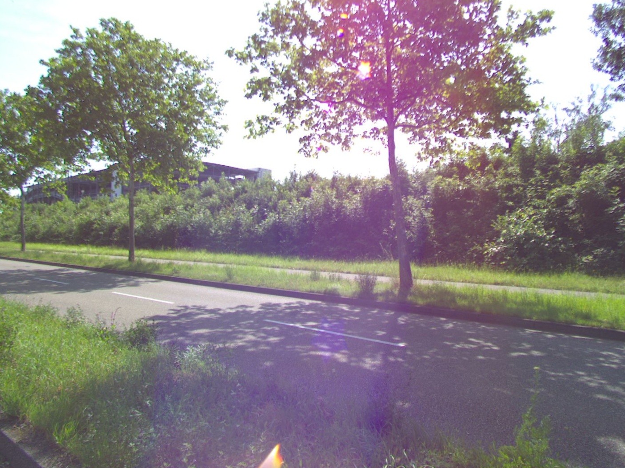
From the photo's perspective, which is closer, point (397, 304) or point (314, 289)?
point (397, 304)

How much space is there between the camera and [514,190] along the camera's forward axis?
2522 cm

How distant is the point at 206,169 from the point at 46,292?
12.6 meters

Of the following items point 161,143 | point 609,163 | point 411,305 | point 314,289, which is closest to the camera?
point 411,305

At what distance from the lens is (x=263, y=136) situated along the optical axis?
1438 cm

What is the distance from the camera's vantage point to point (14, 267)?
71.5 feet

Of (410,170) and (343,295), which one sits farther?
(410,170)

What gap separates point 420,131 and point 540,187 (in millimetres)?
11818

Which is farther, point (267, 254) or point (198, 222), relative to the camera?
point (198, 222)

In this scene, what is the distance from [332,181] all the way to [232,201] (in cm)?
1127

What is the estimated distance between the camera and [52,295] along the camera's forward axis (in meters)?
11.7

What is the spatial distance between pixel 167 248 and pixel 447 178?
23.1m

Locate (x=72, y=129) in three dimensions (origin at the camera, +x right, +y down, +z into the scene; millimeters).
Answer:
(-10128, -4292, 18448)

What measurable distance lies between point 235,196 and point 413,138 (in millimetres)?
27030

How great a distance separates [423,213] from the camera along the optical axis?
2337 cm

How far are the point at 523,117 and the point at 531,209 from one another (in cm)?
1316

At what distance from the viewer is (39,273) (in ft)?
61.4

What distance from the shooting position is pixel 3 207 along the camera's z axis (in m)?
44.1

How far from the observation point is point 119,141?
2096 centimetres

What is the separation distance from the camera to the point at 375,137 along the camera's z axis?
15099 millimetres

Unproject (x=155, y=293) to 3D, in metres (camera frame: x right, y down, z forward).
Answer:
(-4.44, 1.62, 12.45)

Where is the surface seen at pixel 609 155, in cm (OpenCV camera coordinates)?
(1485, -385, 2276)

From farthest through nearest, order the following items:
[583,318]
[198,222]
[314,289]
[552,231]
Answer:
1. [198,222]
2. [552,231]
3. [314,289]
4. [583,318]
